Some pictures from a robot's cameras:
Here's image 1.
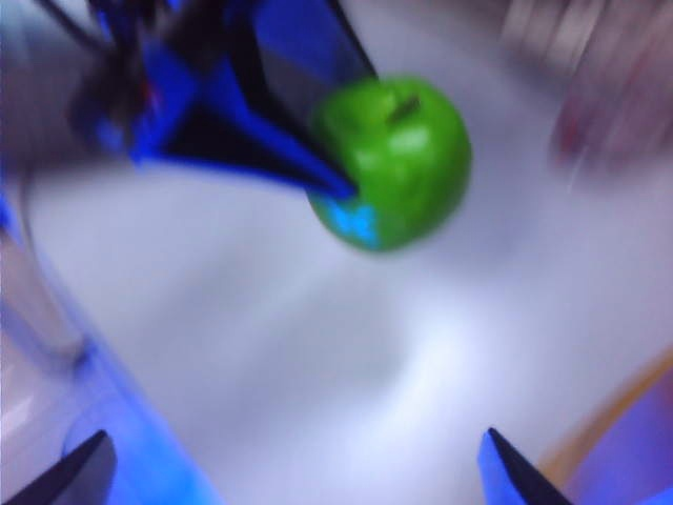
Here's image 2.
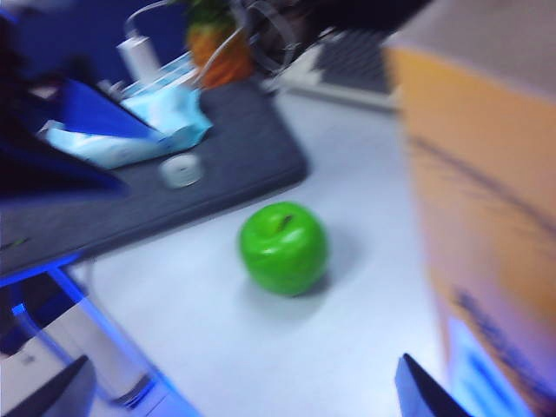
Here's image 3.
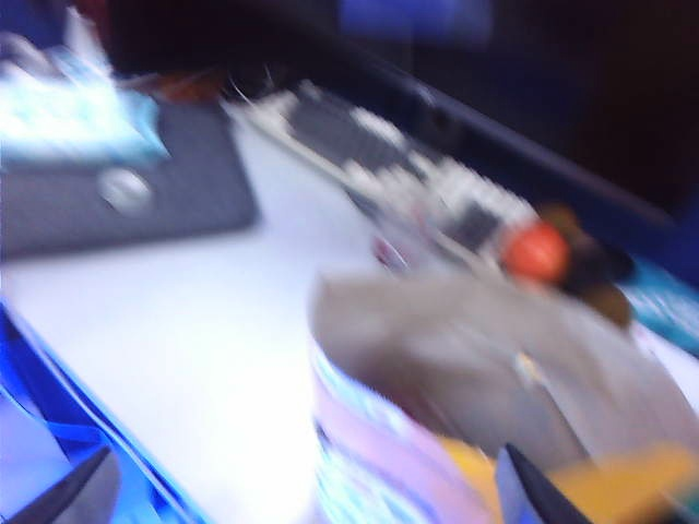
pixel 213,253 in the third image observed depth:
61.1 centimetres
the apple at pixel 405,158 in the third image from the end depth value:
20.0 centimetres
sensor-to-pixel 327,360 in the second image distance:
31.6 centimetres
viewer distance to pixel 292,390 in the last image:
51.1 centimetres
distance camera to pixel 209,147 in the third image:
70.5 centimetres
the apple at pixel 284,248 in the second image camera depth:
32.3 centimetres
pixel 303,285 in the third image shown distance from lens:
60.7 centimetres
